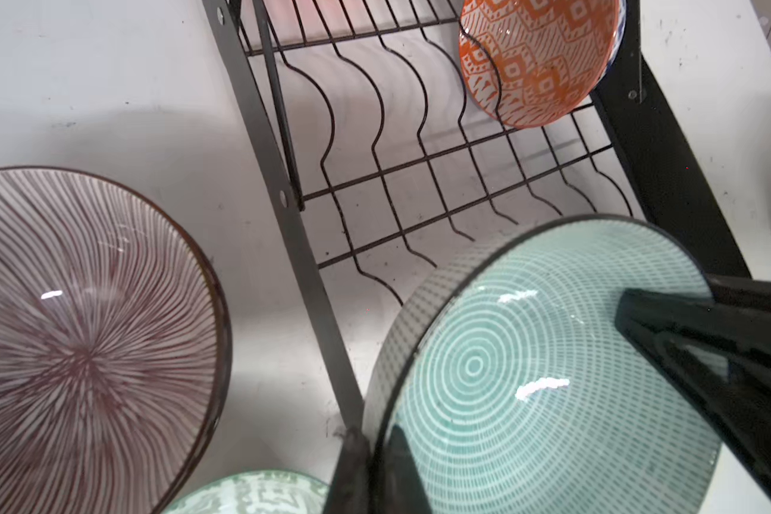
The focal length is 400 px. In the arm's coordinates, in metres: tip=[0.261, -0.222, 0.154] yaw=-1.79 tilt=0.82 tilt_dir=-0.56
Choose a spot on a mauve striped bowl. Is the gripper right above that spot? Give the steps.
Mauve striped bowl: pixel (19, 331)
Going straight down, the gripper lands at: (278, 390)
Error right in the picture ≈ -0.105 m
Error up in the picture ≈ 0.027 m
Picture right, in the arm's axes = (cos(yaw), sin(yaw)) = (cos(-1.79), sin(-1.79)) = (-0.217, -0.976)
Picture up, in the arm's axes = (-sin(yaw), cos(yaw)) = (0.976, -0.217)
Move = error right · picture right + error up · picture up = -0.105 · (-0.217, -0.976) + 0.027 · (0.976, -0.217) = (0.049, 0.097) m
Target = tip + move = (0.261, -0.222) + (0.049, 0.097) = (0.310, -0.125) m
Distance to move = √(0.049² + 0.097²) = 0.109 m
Lined up (within 0.02 m)? 0.109 ≥ 0.02, so no
